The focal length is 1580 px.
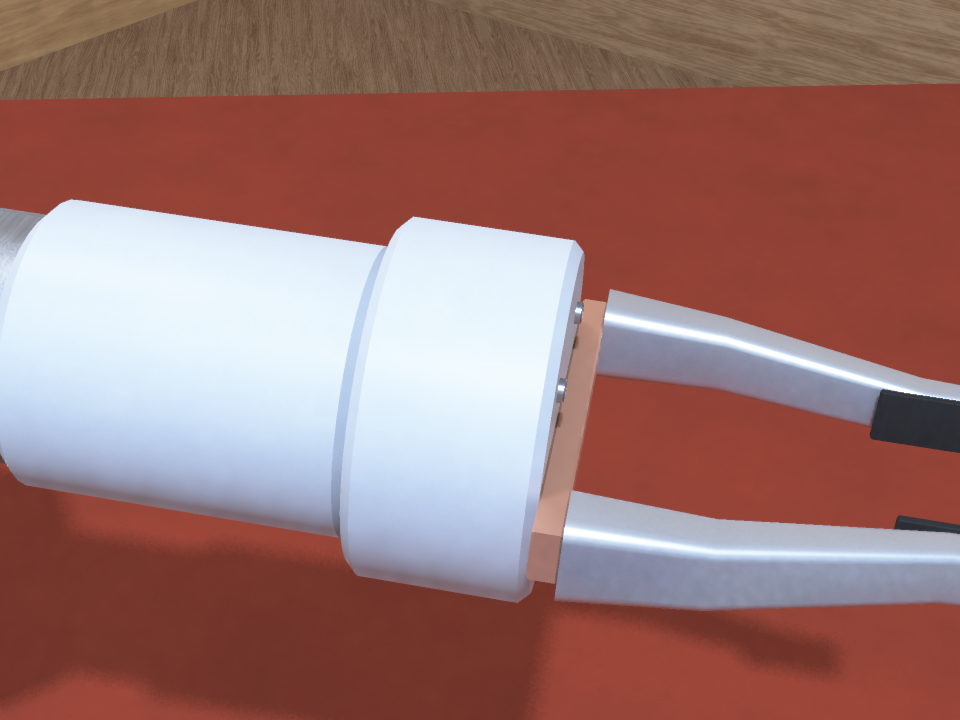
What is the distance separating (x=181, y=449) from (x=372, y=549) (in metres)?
0.043

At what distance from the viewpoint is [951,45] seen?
2547 mm

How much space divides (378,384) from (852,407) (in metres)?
0.118

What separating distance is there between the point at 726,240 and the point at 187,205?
29.1cm

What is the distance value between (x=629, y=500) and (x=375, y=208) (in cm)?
28.5

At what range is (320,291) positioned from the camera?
12.45 inches

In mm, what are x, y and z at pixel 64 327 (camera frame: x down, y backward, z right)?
(-6, -314, -83)

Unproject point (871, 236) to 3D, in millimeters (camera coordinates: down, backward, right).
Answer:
(-66, -845, 210)

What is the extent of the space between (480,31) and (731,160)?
215.0 centimetres

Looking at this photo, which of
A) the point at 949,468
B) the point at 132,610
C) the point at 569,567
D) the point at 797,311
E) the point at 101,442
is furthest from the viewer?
the point at 797,311

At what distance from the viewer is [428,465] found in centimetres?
30.1

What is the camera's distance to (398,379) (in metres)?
0.301

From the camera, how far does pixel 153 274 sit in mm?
318

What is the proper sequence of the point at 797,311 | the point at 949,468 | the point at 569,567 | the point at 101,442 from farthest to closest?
the point at 797,311 > the point at 949,468 > the point at 101,442 > the point at 569,567

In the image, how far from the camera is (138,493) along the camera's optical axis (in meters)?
0.329

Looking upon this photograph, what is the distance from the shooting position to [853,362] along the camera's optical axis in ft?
1.174

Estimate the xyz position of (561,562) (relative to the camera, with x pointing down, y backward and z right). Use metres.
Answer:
(0.037, -0.291, 0.015)

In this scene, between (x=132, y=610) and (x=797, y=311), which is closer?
(x=132, y=610)

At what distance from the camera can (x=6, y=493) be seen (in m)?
0.632

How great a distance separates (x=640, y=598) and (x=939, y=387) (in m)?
0.101

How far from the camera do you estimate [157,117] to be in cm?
95.5

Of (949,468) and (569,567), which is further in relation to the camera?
(949,468)

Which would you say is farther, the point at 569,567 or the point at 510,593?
the point at 510,593
